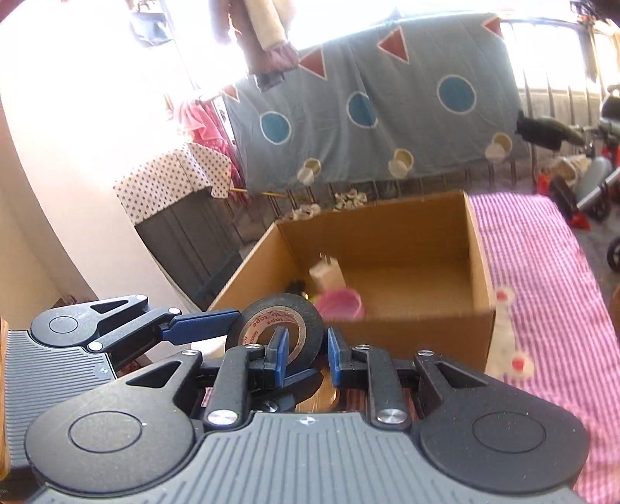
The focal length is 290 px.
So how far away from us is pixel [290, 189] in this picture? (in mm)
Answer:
1812 mm
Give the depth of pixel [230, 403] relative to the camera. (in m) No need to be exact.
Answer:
0.06 m
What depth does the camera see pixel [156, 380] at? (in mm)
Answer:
71 mm
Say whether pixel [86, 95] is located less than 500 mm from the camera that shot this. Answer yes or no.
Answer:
no
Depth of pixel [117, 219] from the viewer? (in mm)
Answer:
839 mm
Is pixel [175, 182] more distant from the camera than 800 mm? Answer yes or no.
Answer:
yes
